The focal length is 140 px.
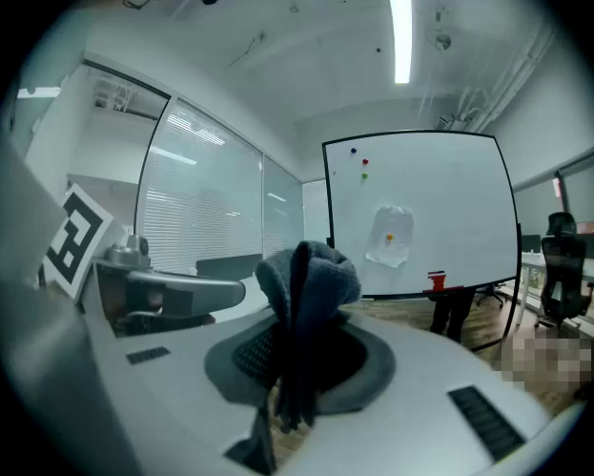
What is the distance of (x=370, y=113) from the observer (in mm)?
2129

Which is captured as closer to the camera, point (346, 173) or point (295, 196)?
point (346, 173)

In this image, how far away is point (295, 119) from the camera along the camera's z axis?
8.435 feet

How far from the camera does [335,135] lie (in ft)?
8.135

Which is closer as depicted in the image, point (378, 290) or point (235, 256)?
point (378, 290)

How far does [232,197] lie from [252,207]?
0.293 metres

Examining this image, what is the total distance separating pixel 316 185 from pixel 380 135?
7.378 feet

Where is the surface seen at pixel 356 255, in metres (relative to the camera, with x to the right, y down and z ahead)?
(0.296, 0.086, 0.688)

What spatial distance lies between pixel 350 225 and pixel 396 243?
24.3 centimetres

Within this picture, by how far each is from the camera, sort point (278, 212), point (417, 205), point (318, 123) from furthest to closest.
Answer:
1. point (318, 123)
2. point (278, 212)
3. point (417, 205)

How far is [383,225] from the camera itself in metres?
0.632

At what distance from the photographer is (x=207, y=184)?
114.7 cm

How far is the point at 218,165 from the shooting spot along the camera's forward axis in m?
1.245

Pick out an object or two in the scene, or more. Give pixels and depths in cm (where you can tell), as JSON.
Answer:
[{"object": "dark blue-grey cloth", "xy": [305, 279]}, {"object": "whiteboard", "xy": [421, 214], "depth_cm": 55.8}]

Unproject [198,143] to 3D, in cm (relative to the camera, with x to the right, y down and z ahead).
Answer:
(-89.1, -85.0, 102.7)

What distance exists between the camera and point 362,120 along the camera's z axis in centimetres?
221.3

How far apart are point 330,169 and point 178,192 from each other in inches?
43.97

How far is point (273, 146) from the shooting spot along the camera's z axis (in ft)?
6.632
